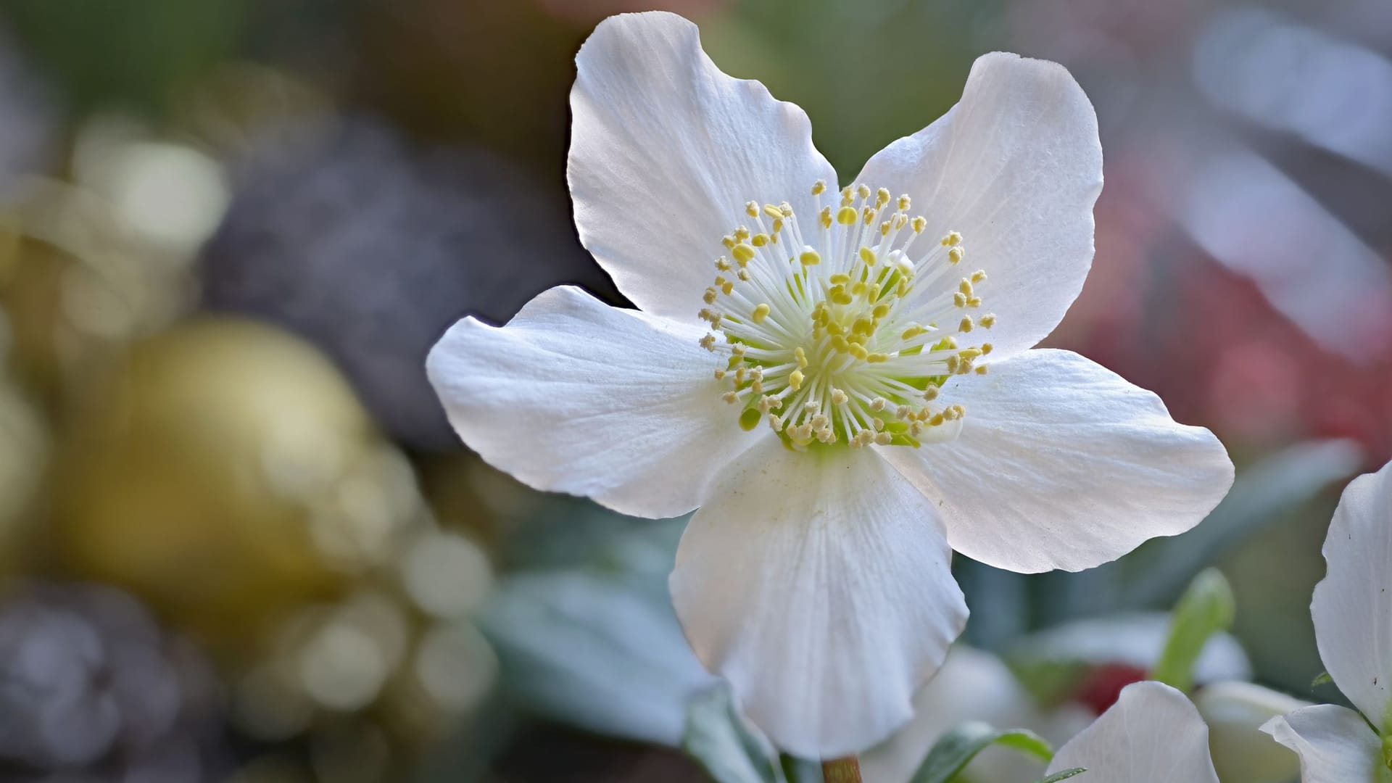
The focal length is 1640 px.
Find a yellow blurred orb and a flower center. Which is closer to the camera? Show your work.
Yellow blurred orb: pixel (227, 477), depth: about 22.8 cm
Flower center: pixel (844, 323), depth: about 14.8 cm
Comparison: 14.8 < 22.8
Closer: flower center
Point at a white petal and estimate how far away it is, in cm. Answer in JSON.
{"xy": [1063, 467], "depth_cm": 13.7}
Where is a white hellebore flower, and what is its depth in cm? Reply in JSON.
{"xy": [829, 370], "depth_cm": 14.9}
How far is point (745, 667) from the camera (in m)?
0.126
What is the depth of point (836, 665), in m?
0.125
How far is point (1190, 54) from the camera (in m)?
0.313
